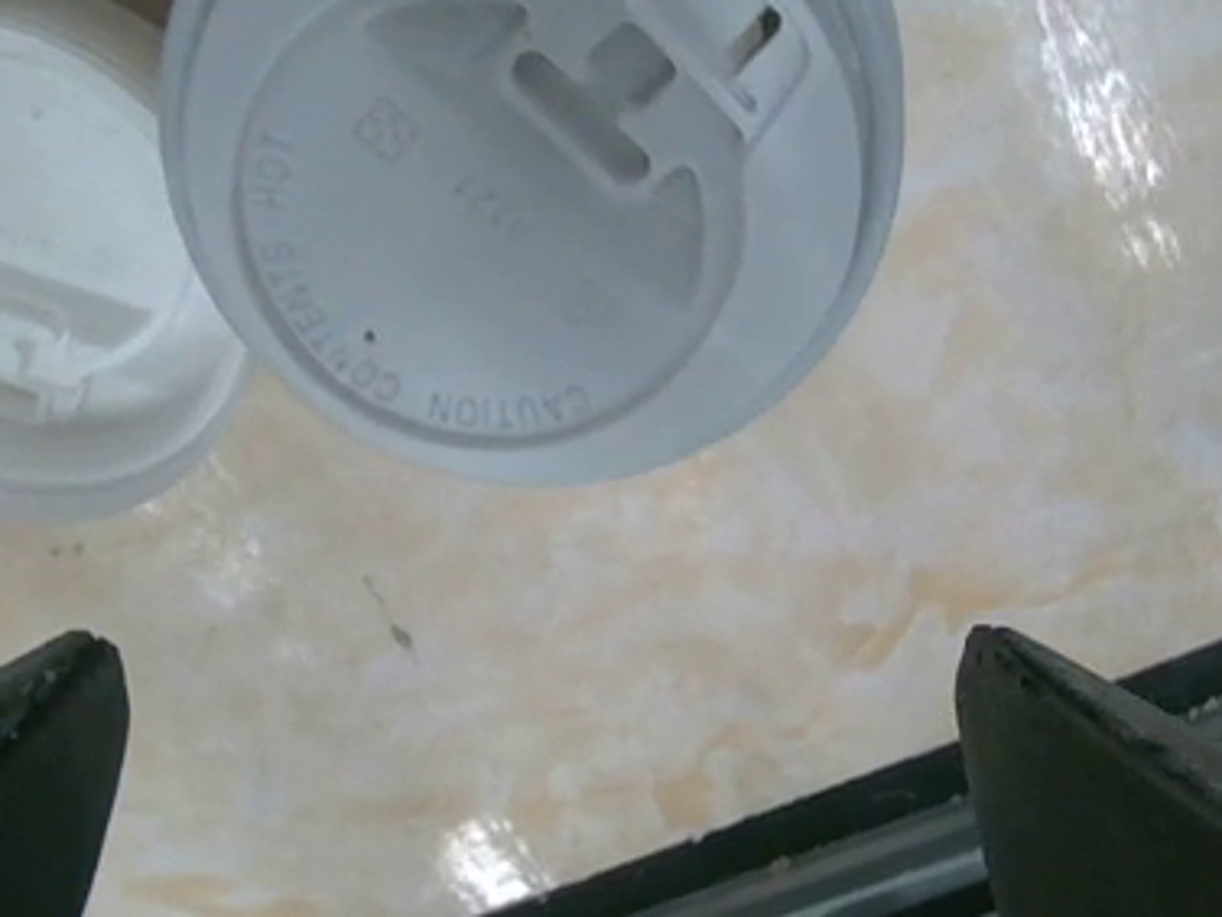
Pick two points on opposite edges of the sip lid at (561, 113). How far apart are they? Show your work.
True size ≈ 8.5 cm
Opposite edges: (164, 113), (901, 113)
Apparent size = 901 - 164 = 737 px
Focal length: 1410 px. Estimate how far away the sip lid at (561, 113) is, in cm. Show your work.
Distance from the camera = focal length × true size / apparent size = 1410 × 8.5 / 737 = 16.3 cm
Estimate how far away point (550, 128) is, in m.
0.16
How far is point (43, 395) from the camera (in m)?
0.26
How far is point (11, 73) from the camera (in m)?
0.22
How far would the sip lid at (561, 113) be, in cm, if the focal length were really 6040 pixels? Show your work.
Distance from the camera = focal length × true size / apparent size = 6040 × 8.5 / 737 = 69.7 cm
